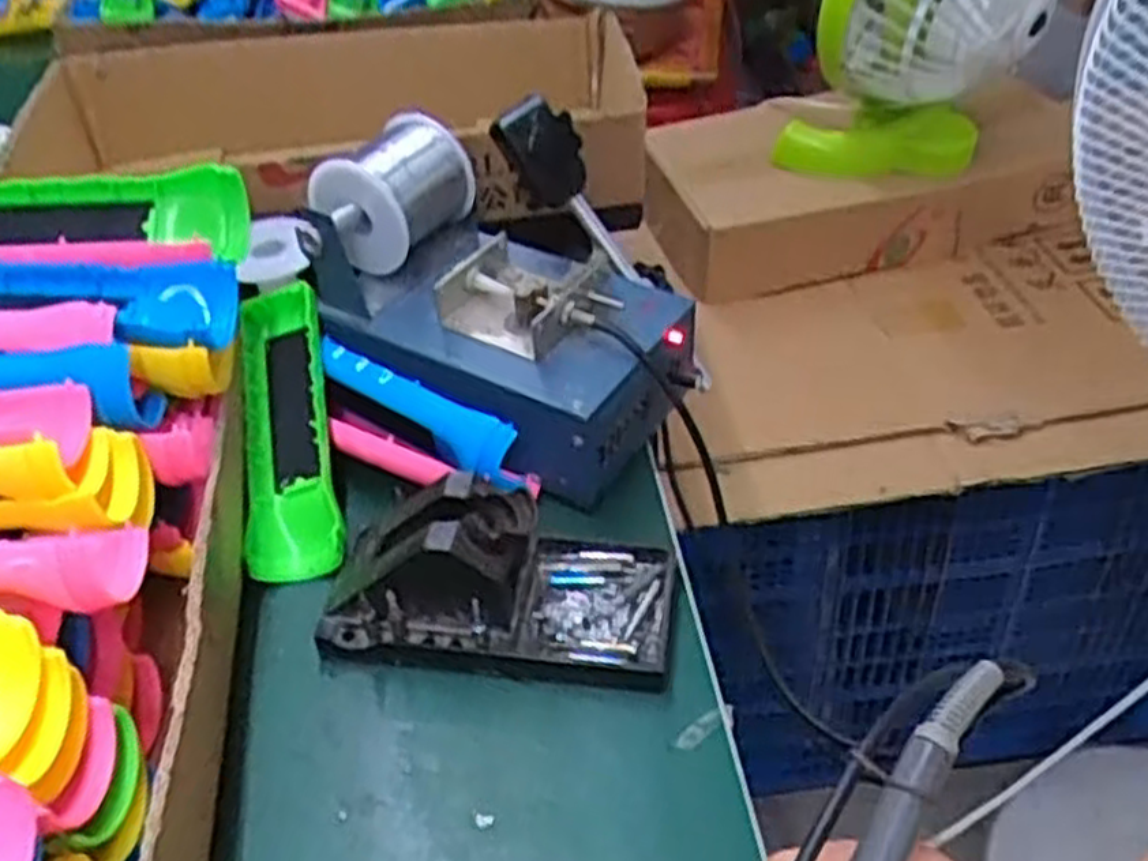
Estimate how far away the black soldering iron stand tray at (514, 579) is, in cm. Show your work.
Edge pixels: (346, 559), (674, 593)
Real size ≈ 15.0 cm
Size in the image = sqrt((674 - 346)^2 + (593 - 559)^2) = 330 px
Focal length ≈ 1050 px
Distance = focal length * real size / size in the image = 1050 * 15.0 / 330 = 47.7 cm
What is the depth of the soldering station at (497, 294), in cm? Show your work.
Edge pixels: (318, 164), (642, 449)
Real size ≈ 23.4 cm
Size in the image = sqrt((642 - 318)^2 + (449 - 164)^2) = 432 px
Distance = focal length * real size / size in the image = 1050 * 23.4 / 432 = 56.9 cm
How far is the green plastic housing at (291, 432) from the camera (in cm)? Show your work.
Edge pixels: (289, 284), (295, 583)
Real size ≈ 15.4 cm
Size in the image = sqrt((295 - 289)^2 + (583 - 284)^2) = 299 px
Distance = focal length * real size / size in the image = 1050 * 15.4 / 299 = 54.1 cm
